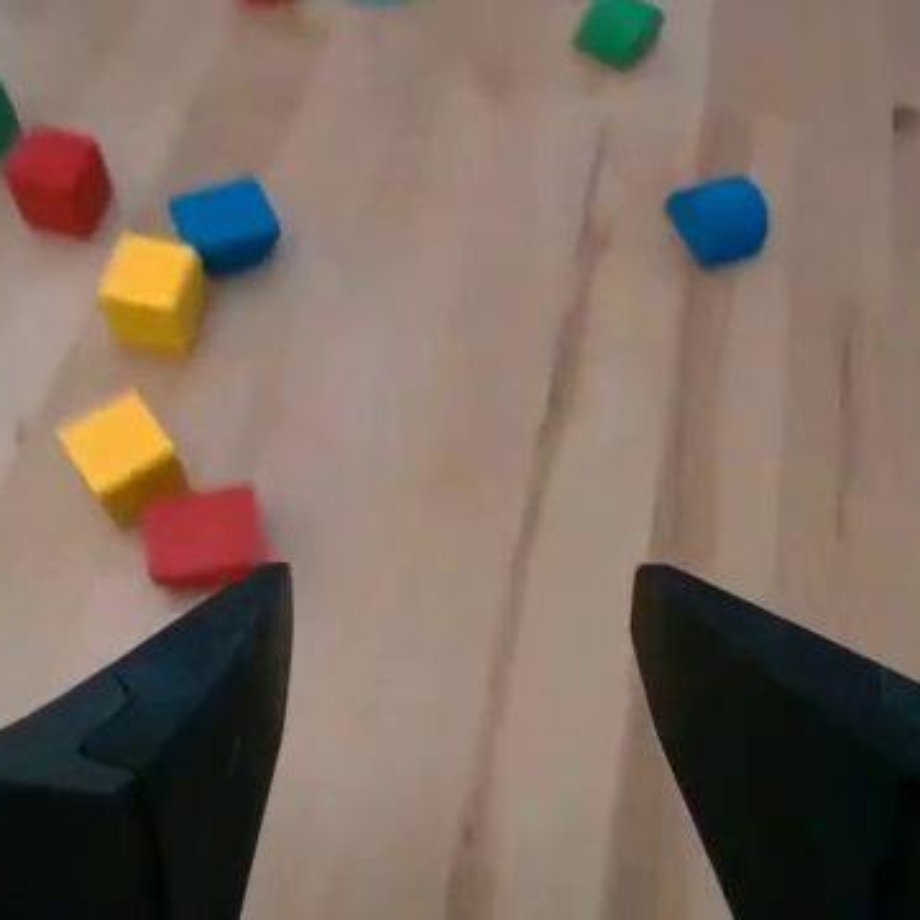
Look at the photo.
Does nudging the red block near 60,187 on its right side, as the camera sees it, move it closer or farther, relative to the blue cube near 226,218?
farther
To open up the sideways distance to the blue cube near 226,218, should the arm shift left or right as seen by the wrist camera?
right
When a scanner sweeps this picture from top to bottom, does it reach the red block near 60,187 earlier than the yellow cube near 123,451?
yes
